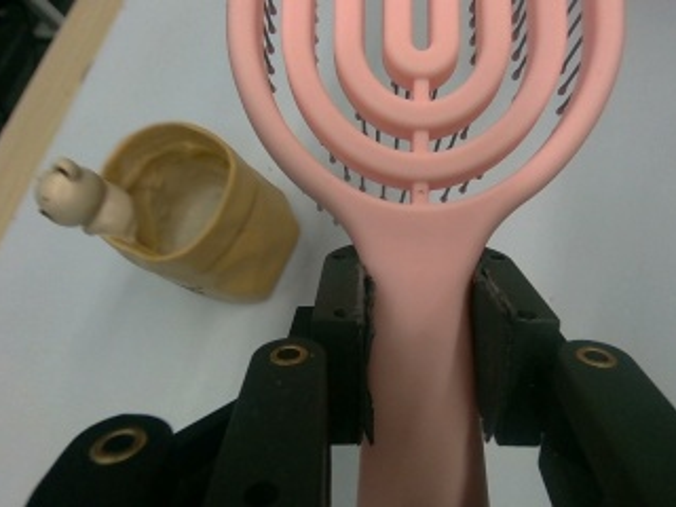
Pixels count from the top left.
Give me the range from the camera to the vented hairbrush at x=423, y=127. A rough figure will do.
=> approximately 8 cm
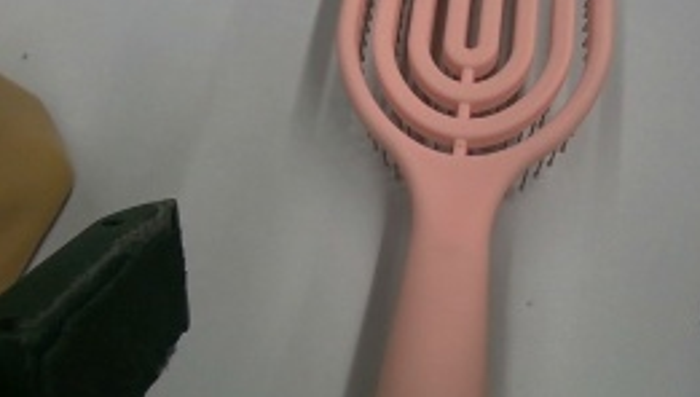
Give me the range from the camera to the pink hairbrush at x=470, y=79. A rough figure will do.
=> approximately 15 cm
